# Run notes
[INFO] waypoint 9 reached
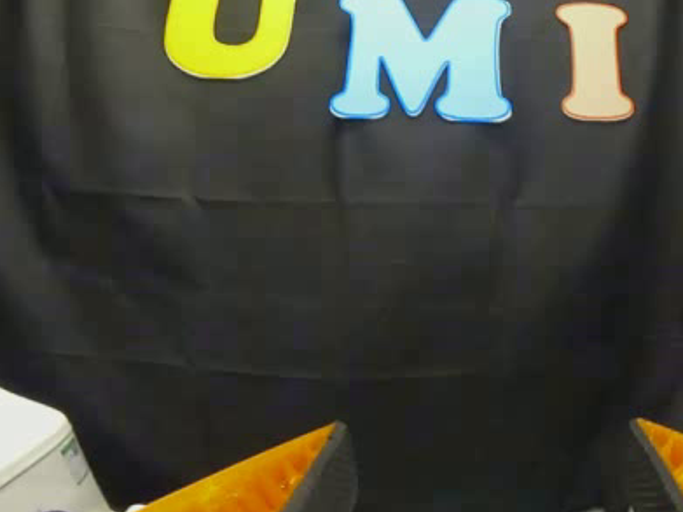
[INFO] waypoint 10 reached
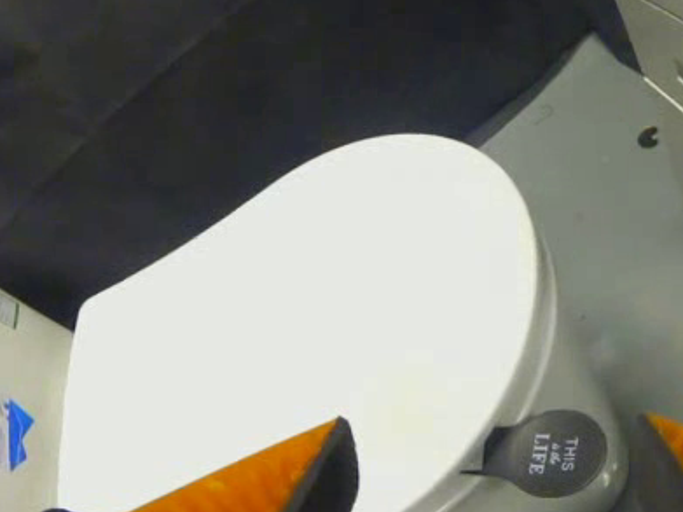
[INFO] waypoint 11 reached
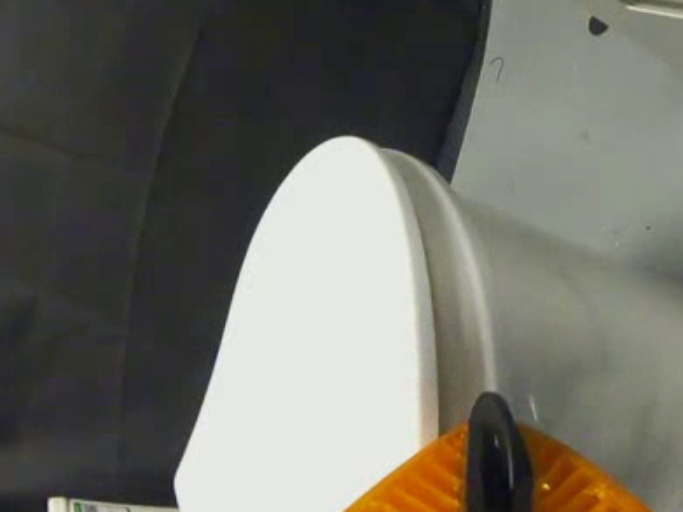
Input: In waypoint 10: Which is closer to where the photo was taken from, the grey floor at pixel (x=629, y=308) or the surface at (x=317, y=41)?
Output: The grey floor at pixel (x=629, y=308)
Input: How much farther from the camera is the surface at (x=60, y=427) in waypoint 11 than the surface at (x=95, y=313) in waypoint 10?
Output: 52.1 cm
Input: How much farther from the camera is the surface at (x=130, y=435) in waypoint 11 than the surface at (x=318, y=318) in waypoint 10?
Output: 73.1 cm
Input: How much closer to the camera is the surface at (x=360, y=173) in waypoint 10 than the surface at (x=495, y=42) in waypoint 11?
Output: 49.9 cm
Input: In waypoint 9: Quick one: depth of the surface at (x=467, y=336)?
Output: Approximately 114.0 cm
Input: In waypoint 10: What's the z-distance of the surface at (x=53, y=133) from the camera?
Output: Approximately 95.3 cm
